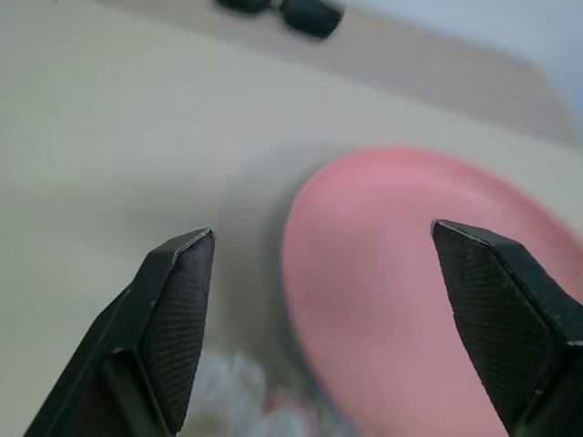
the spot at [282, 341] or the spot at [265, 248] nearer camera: the spot at [282, 341]
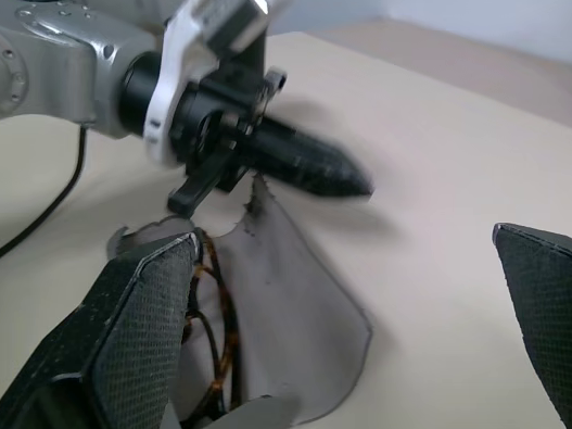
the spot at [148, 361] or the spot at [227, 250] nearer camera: the spot at [148, 361]
